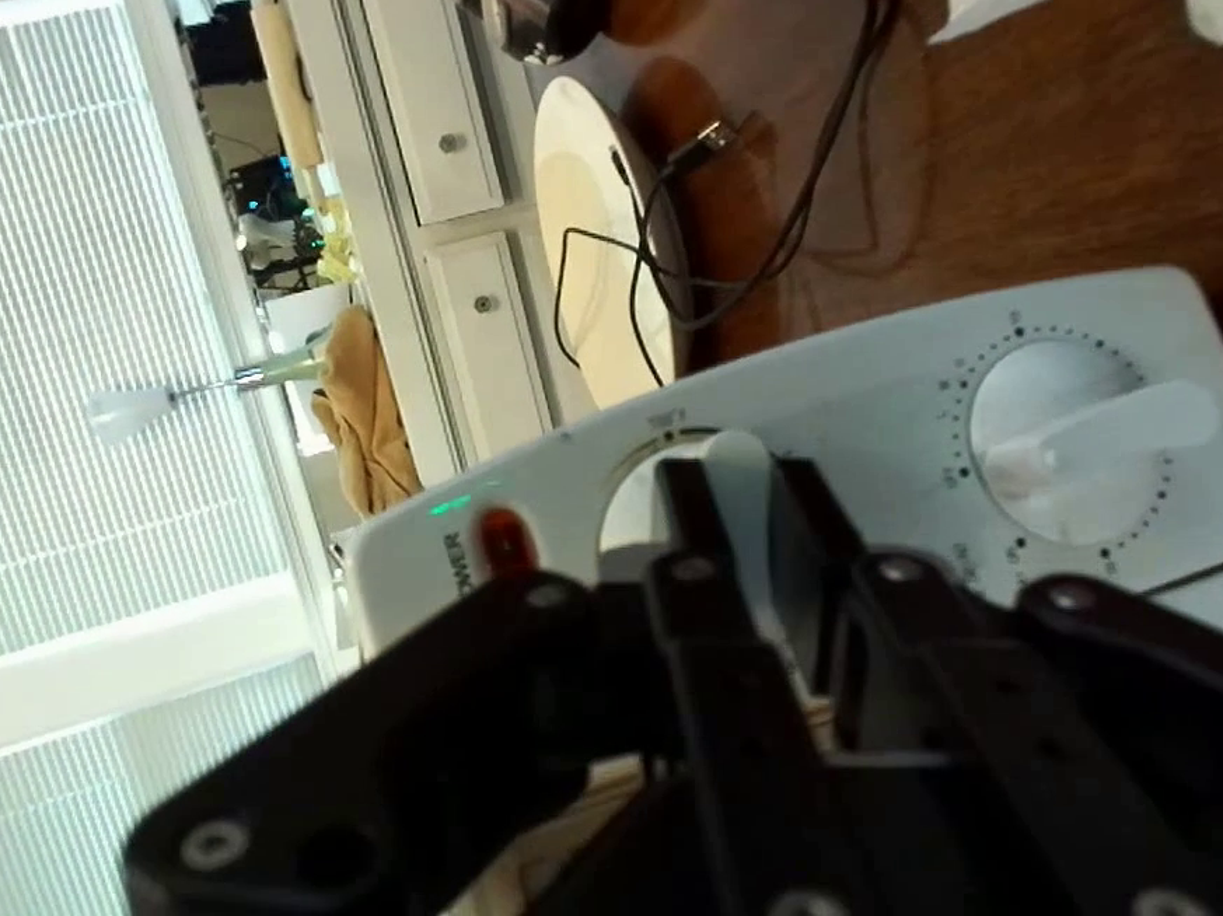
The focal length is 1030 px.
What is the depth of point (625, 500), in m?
0.177
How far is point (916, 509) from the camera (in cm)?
18.3
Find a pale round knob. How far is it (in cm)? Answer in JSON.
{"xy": [1076, 427], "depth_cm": 18.1}
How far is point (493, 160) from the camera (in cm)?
164.2
